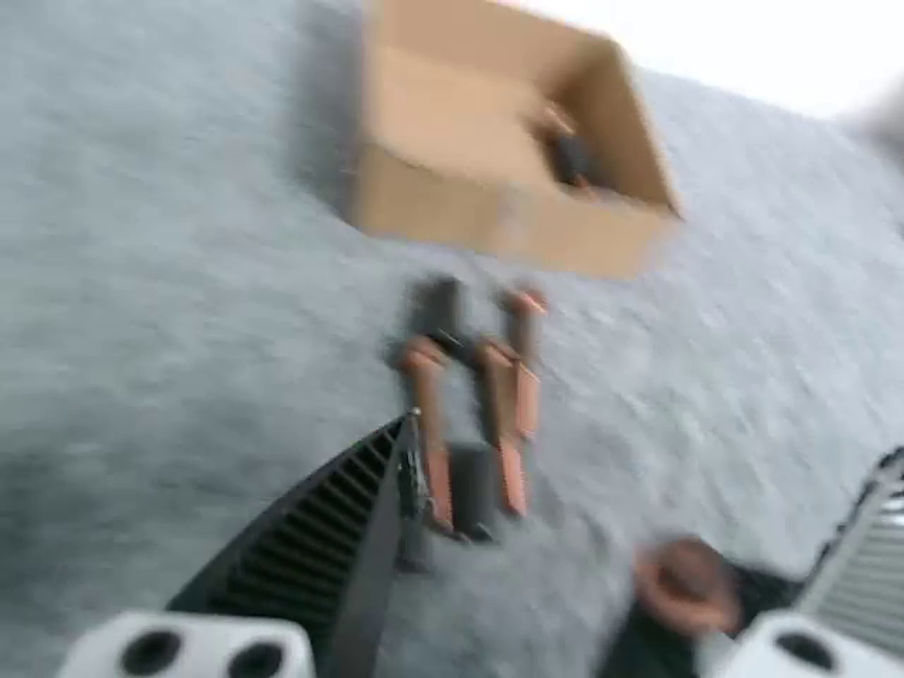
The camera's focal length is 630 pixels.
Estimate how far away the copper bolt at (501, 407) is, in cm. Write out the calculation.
True size: about 7.4 cm
Edges: (496, 343), (509, 509)
Size in the image = sqrt((509 - 496)^2 + (509 - 343)^2) = 167 px
Distance = focal length * true size / size in the image = 630 * 7.4 / 167 = 27.9 cm
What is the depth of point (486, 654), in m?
0.22
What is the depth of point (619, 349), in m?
0.32
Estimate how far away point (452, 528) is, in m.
0.24
